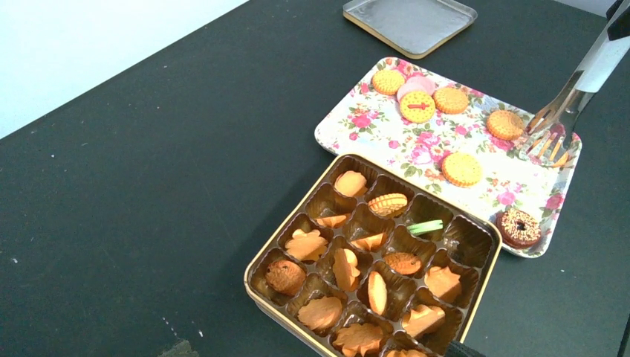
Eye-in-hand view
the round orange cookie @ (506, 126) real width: 2in
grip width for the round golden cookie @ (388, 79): 2in
